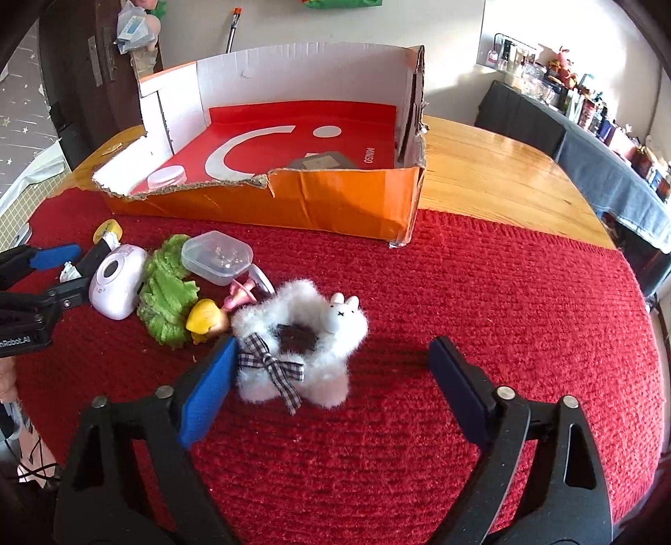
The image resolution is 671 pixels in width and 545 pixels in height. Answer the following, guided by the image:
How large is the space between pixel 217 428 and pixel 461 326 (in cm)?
12.7

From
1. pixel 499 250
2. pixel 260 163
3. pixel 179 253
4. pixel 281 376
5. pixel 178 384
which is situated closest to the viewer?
pixel 178 384

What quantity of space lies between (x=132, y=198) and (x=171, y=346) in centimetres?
10.5

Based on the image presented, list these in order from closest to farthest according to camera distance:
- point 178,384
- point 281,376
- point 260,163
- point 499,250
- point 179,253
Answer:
point 178,384 < point 281,376 < point 179,253 < point 499,250 < point 260,163

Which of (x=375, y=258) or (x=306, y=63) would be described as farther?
(x=306, y=63)

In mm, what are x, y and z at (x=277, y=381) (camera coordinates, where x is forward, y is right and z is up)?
(96, -22, -46)

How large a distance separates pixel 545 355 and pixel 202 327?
0.182 metres

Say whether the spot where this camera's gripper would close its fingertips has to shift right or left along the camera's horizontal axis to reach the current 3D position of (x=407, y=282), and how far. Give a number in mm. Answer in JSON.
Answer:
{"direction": "right", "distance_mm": 40}

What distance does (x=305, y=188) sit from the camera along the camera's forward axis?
118 millimetres

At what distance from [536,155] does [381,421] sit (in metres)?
0.448

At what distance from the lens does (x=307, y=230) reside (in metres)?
0.161

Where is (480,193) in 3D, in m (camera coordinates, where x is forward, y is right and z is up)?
(0.205, 0.136, 0.069)

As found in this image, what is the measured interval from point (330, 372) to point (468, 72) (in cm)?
129.6

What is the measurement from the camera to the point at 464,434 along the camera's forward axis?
6.7cm

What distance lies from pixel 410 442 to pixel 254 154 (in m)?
0.259

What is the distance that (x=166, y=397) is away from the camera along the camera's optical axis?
0.205 feet

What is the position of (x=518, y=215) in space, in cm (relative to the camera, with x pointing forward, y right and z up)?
(18.9, 16.9, 4.8)

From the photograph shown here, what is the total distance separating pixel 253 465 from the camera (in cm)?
7.9

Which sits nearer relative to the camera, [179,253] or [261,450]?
[261,450]

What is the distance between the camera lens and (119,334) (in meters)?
0.111

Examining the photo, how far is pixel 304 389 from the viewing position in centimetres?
9.7

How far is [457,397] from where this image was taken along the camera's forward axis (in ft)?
0.253

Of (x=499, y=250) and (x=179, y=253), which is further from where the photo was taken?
(x=499, y=250)

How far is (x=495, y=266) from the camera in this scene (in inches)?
5.68

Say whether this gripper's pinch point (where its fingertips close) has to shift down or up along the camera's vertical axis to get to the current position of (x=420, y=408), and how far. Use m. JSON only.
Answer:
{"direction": "down", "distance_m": 0.024}

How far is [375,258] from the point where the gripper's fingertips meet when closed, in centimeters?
5.2

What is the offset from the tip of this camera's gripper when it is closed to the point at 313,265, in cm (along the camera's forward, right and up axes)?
(1.5, -1.2, 3.8)
